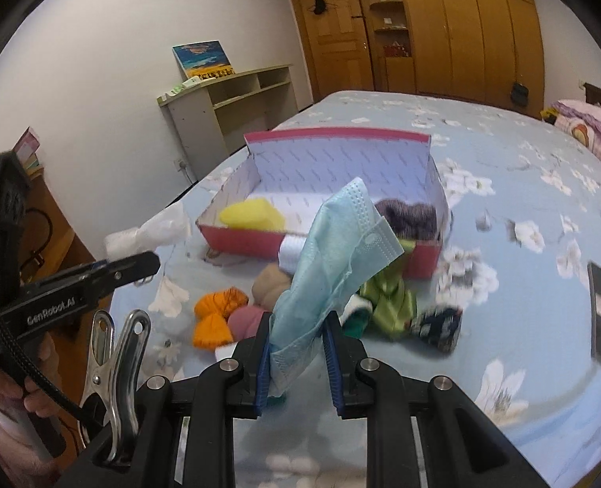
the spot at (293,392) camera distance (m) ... 0.173
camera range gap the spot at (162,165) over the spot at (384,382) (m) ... 1.251
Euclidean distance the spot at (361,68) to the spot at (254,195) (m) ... 3.182
